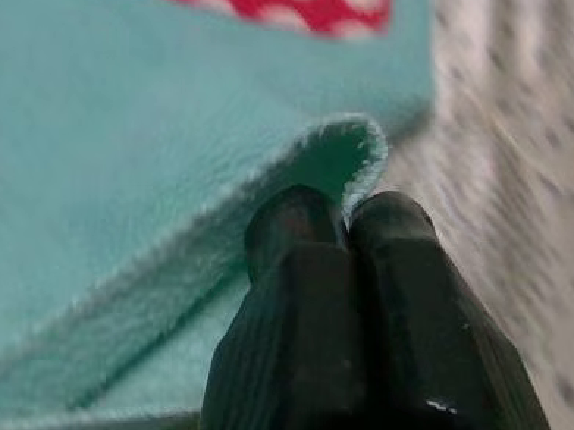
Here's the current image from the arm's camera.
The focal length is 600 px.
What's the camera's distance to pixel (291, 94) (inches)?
The depth of pixel (291, 94) is 8.1 inches.
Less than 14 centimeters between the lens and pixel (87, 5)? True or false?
false
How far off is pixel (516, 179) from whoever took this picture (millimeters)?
From the lens, pixel (516, 179) is about 211 millimeters away.
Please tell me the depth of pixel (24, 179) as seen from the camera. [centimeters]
Relative to the camera, pixel (24, 179) sits at a depth of 16.3 centimeters.
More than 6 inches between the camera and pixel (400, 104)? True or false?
true
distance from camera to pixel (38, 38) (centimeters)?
The estimated depth of pixel (38, 38) from the camera is 19.9 centimeters.
